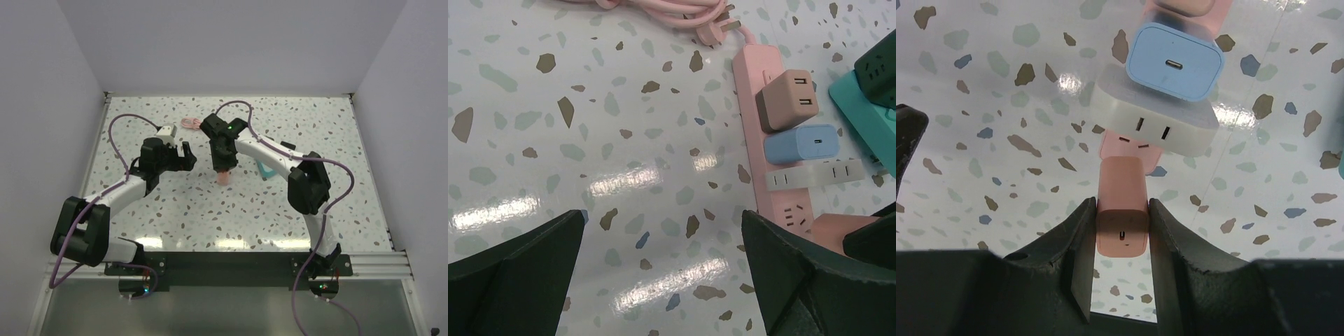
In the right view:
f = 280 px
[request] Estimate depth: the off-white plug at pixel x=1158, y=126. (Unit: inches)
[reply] 5.0 inches
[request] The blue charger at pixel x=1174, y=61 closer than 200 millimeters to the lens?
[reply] yep
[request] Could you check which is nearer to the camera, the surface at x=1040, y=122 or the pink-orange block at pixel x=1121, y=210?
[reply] the pink-orange block at pixel x=1121, y=210
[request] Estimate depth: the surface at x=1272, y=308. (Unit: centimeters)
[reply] 3.0 centimeters
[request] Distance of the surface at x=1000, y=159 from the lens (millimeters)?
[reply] 245 millimeters
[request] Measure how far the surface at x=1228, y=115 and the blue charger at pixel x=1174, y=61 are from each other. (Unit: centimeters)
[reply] 10.1 centimeters
